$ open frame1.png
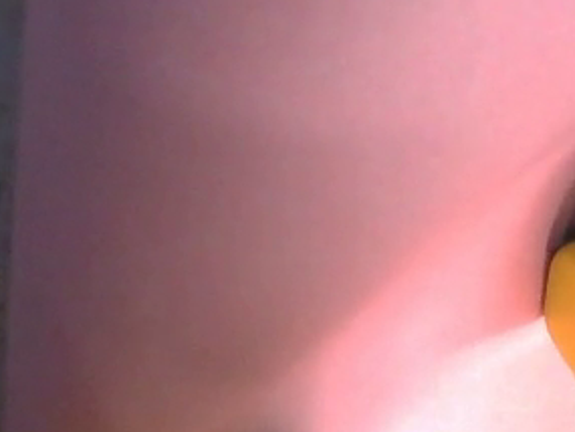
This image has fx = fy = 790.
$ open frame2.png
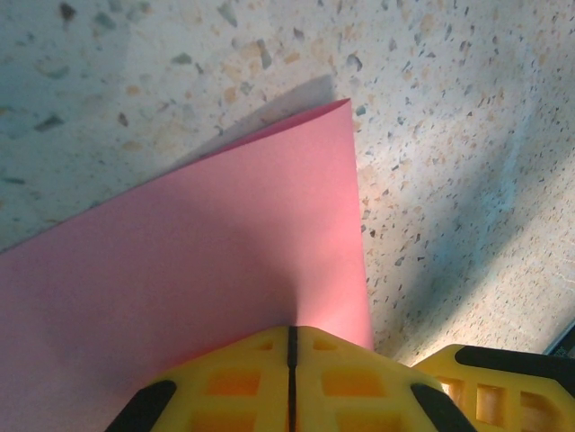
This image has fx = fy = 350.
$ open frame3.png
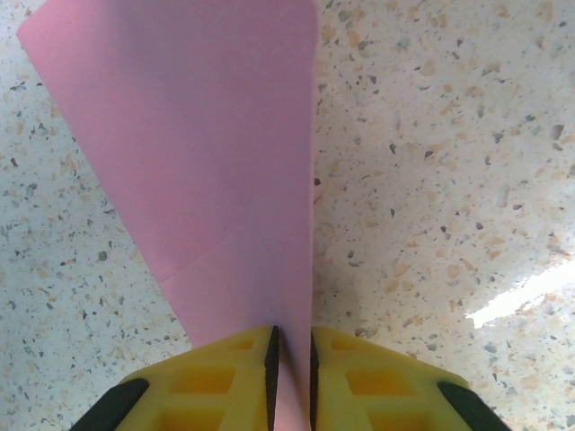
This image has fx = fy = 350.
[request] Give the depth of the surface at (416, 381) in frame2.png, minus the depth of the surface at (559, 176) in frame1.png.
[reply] -4.2 cm
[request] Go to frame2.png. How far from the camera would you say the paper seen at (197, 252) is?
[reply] 6.6 cm
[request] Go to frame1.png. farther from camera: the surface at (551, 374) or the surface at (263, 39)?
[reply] the surface at (551, 374)
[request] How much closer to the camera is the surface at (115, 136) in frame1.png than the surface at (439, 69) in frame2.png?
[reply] 2.6 cm
